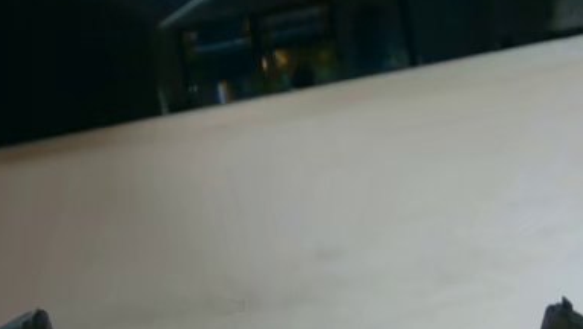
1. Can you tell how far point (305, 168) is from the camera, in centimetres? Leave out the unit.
63.5
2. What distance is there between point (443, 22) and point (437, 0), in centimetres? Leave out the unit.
6.7
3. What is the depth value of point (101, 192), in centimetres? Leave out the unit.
66.9
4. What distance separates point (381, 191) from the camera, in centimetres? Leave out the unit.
62.6
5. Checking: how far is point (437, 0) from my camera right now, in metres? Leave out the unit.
1.482
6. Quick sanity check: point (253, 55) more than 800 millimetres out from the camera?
yep
